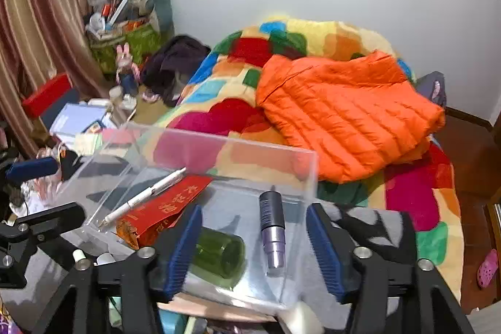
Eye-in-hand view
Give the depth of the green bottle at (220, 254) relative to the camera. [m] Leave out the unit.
0.171
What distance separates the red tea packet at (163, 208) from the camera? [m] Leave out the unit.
0.237
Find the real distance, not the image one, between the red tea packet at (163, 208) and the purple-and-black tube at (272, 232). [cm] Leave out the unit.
12.4
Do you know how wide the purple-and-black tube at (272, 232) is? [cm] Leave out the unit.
2.4
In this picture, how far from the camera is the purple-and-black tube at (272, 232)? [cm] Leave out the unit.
21.6
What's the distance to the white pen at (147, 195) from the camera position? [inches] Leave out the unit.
10.4
